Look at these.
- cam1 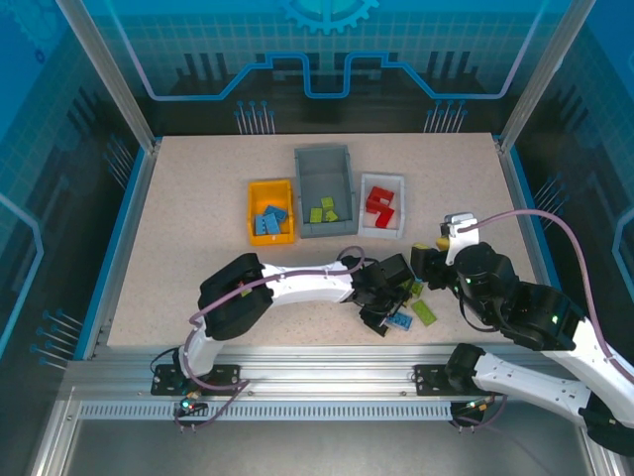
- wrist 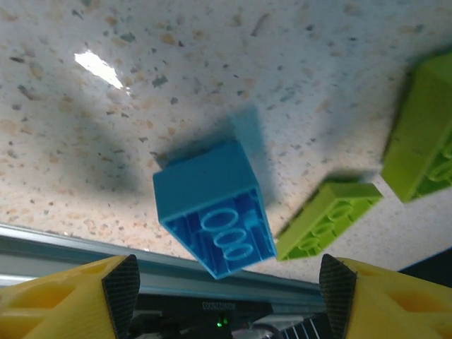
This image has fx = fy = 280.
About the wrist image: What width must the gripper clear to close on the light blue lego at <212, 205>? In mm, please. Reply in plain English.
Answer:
30 mm wide.
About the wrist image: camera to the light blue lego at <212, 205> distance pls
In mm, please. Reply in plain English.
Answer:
Approximately 89 mm.
